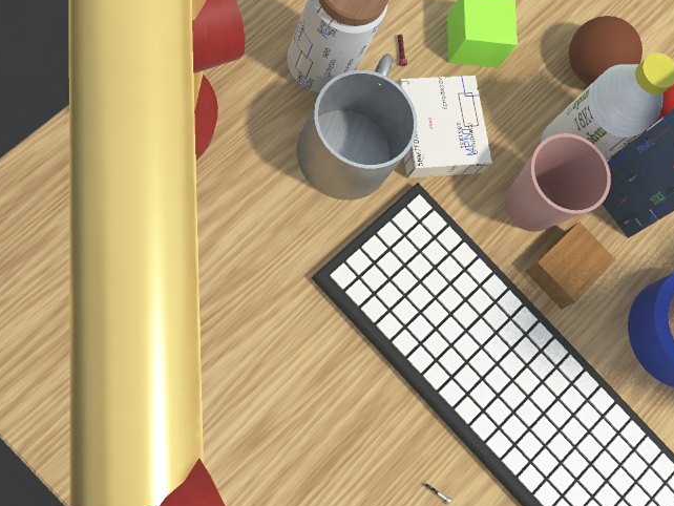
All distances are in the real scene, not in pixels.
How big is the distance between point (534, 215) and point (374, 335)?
17.4 cm

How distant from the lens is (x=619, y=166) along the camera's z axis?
3.027 feet

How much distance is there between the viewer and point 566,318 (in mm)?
939

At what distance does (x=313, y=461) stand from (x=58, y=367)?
0.22 metres

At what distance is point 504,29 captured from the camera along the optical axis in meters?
0.95

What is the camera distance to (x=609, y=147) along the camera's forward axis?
906 millimetres

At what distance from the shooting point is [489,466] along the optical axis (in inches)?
34.49

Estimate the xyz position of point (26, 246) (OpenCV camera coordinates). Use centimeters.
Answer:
(-25.2, -0.6, 85.3)

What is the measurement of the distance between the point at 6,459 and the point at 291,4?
0.93 metres

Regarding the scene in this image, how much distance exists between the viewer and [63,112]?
89.0 centimetres

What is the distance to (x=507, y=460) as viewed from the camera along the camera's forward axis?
34.41 inches

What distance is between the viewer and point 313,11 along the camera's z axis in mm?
836

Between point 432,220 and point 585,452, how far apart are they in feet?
0.77

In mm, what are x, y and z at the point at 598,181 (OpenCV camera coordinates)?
(223, -61, 898)

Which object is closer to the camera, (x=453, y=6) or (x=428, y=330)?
(x=428, y=330)
